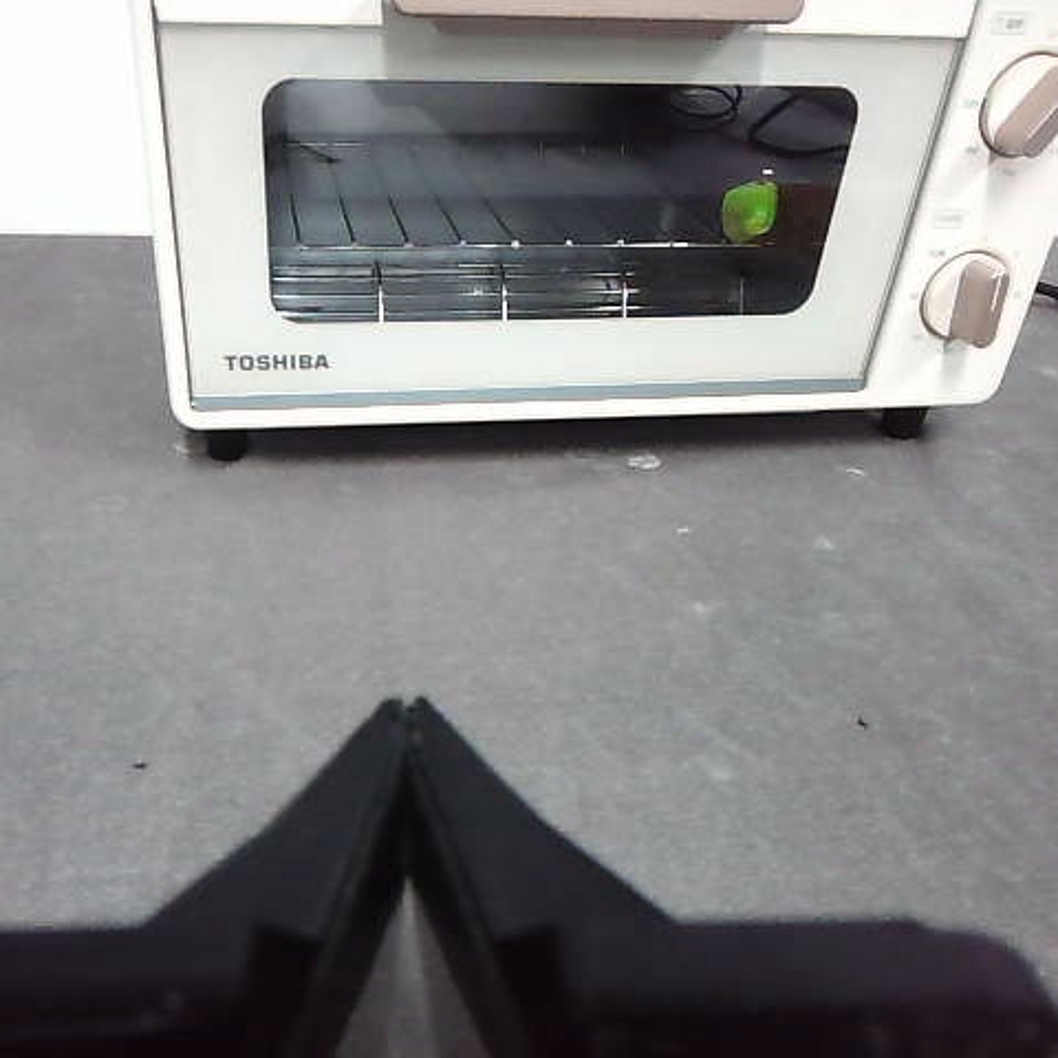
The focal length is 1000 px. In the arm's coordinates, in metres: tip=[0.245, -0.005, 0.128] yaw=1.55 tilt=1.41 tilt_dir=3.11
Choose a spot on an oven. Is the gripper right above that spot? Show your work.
Oven: at (832, 252)
Going straight down, the gripper lands: below the picture
Offset right in the picture ≈ 0.173 m
Offset up in the picture ≈ 0.317 m
Picture right, in the arm's axes = (cos(yaw), sin(yaw)) = (cos(1.55), sin(1.55)) = (0.021, 1.000)
Picture up, in the arm's axes = (-sin(yaw), cos(yaw)) = (-1.000, 0.021)
Move = offset right × picture right + offset up × picture up = 0.173 × (0.021, 1.000) + 0.317 × (-1.000, 0.021) = (-0.313, 0.180) m
Target = tip + move = (0.245, -0.005) + (-0.313, 0.180) = (-0.068, 0.175) m
Distance to move = √((-0.313)² + 0.180²) = 0.361 m
Lined up (within 0.02 m)? 0.361 ≥ 0.02, so no
